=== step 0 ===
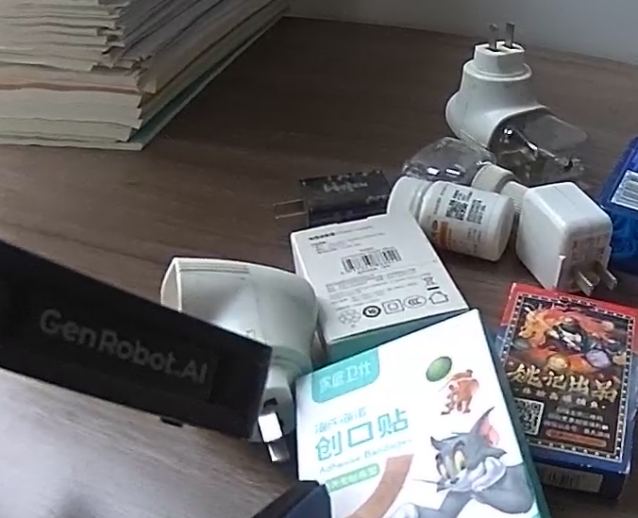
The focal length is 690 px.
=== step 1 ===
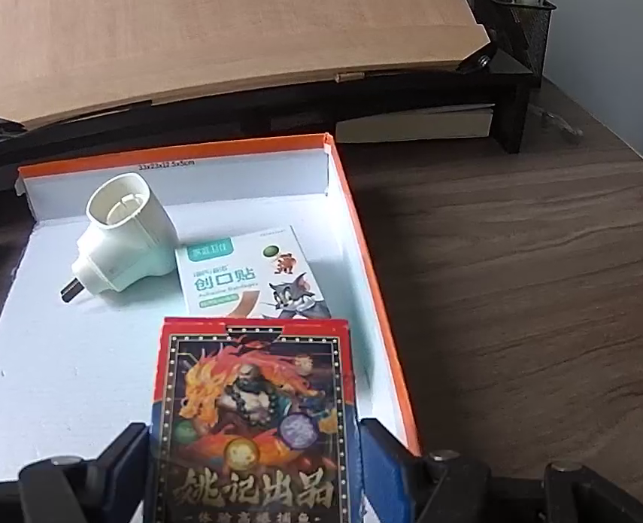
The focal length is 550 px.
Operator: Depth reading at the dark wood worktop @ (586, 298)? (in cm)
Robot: 33.8
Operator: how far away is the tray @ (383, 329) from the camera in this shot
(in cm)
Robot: 25.5
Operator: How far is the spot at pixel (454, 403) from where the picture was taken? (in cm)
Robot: 28.0
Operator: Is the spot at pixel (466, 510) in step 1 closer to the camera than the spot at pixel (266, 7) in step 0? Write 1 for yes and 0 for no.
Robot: 1
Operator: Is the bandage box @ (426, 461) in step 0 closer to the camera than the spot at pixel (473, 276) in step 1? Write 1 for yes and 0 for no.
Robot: 1
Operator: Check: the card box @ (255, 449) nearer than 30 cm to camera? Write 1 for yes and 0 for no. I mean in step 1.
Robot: 1
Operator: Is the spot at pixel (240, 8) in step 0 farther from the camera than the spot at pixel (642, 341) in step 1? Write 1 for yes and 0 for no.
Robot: 1
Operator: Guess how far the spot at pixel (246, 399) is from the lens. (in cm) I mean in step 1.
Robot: 13.9
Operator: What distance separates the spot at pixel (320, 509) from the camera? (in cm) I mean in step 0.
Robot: 12.6
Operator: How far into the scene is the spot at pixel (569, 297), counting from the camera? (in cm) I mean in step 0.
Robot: 28.7
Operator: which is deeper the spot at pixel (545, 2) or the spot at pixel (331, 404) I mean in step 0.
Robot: spot at pixel (545, 2)
